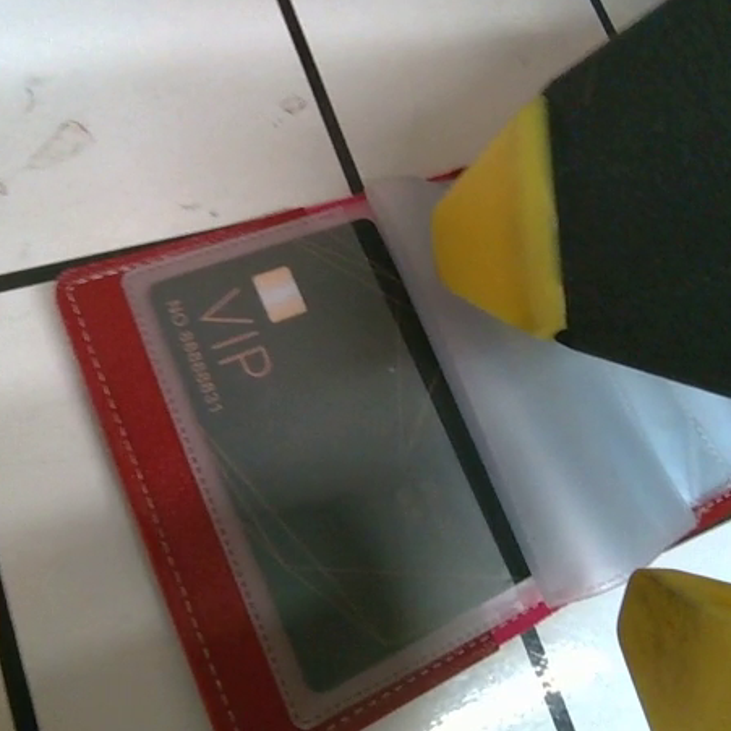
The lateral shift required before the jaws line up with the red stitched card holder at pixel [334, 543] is 0.6cm right.
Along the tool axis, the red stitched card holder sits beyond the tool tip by 3.2cm.
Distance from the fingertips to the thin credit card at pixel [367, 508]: 4.2cm.
